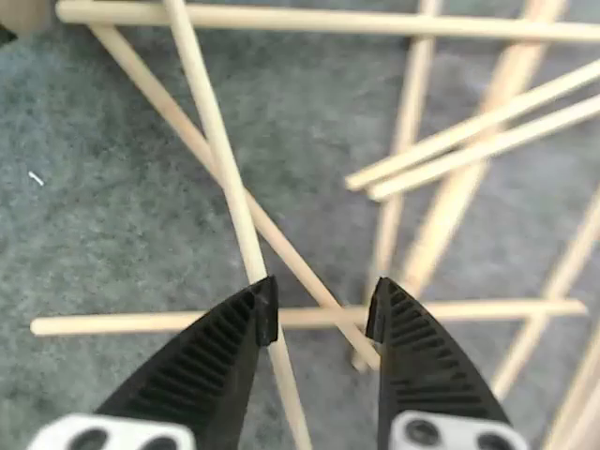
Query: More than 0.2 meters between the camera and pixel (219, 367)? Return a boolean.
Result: False
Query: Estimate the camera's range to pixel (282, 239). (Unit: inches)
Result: 6.3 inches from the camera.
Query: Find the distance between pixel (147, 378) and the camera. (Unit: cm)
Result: I'd estimate 8.9 centimeters.
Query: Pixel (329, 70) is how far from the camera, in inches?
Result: It's 6.0 inches away.
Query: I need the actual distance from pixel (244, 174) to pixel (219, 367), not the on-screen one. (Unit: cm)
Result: Roughly 7.5 centimeters.
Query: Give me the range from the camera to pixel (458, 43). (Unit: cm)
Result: Estimated at 16.2 centimeters.
